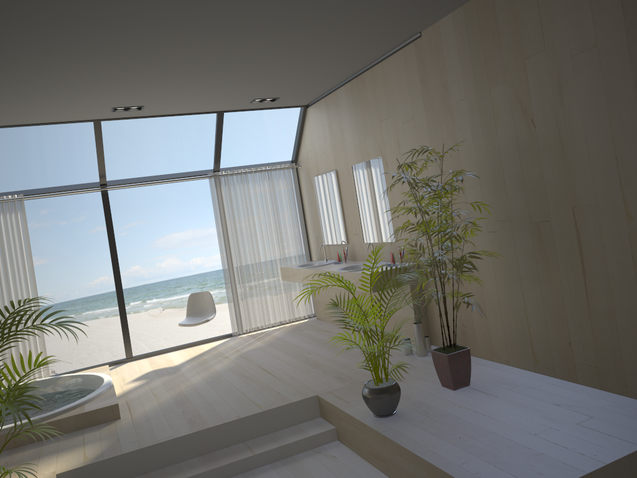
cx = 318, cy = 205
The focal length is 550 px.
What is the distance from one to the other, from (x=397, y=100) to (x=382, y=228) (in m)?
1.34

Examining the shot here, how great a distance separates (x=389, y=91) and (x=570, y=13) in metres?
2.09

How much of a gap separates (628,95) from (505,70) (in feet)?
3.14

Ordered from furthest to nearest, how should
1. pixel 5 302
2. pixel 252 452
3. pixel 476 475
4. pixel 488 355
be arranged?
1. pixel 5 302
2. pixel 488 355
3. pixel 252 452
4. pixel 476 475

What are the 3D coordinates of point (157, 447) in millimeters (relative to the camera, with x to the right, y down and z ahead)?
(-1094, 1644, 3745)

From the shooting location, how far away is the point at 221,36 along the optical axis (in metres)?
3.99

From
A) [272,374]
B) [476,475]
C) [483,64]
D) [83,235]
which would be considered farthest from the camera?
[83,235]

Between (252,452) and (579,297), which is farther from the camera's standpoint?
(252,452)

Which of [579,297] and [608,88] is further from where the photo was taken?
[579,297]

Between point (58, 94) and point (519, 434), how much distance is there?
4.40m

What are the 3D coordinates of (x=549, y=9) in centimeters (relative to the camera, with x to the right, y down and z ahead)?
(144, -123, 344)

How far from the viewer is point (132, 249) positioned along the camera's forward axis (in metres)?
16.4

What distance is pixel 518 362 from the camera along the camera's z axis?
412cm

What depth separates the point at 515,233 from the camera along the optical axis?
3968 mm

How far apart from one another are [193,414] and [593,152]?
3.37 metres

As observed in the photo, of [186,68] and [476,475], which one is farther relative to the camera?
[186,68]

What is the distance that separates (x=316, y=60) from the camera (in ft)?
16.4

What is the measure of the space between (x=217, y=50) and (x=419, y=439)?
3.10 m

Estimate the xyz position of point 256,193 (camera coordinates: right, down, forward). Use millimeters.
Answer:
(-803, -165, 7148)

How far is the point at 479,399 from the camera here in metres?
3.64

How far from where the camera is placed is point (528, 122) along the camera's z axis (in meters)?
3.72

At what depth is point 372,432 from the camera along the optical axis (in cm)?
345

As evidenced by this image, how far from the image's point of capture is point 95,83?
465 cm
